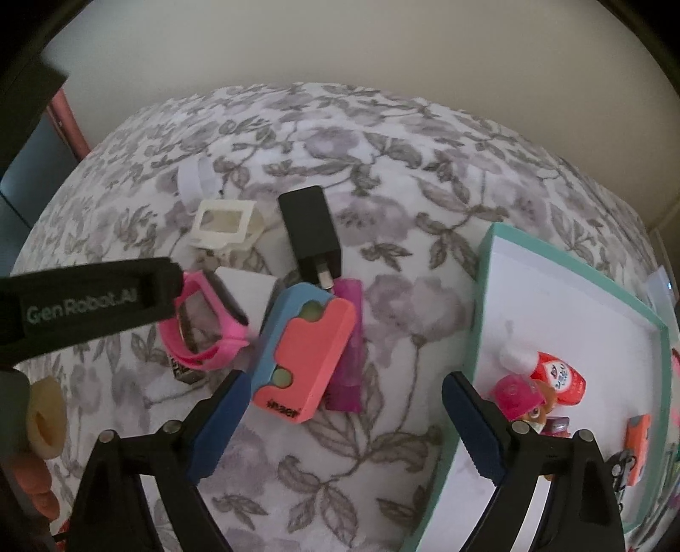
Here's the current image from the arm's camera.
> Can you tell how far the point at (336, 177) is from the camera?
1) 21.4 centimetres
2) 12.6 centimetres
1
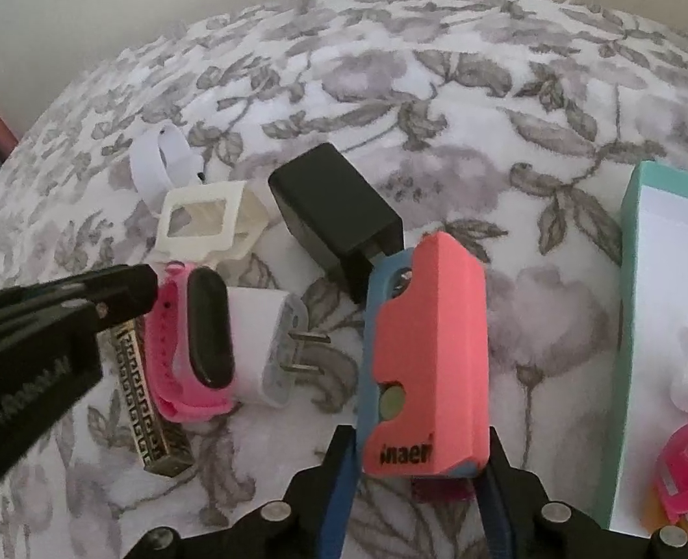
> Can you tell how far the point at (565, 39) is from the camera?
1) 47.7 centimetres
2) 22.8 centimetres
2
